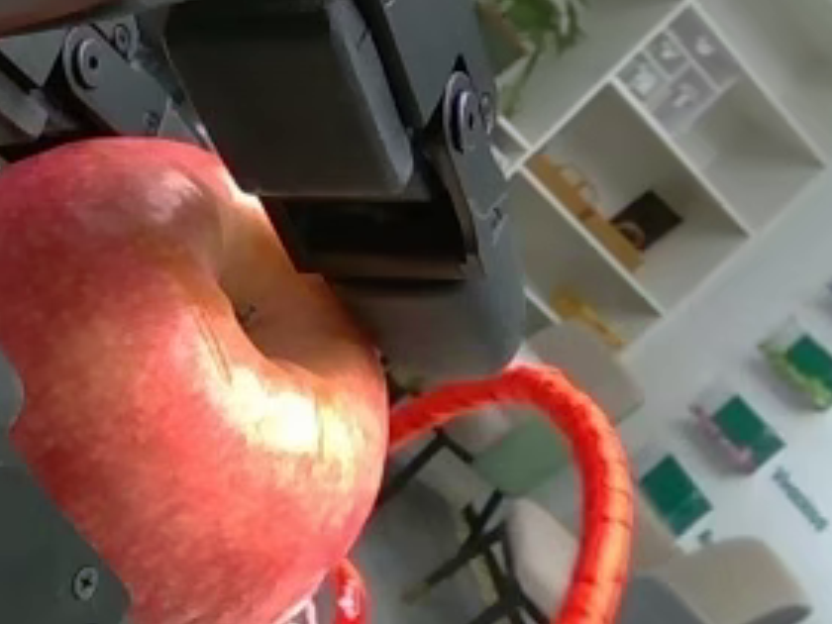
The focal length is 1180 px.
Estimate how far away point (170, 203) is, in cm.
15.4
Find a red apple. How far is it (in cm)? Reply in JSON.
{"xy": [203, 414], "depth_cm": 13.6}
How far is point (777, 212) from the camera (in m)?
3.875
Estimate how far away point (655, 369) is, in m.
3.868
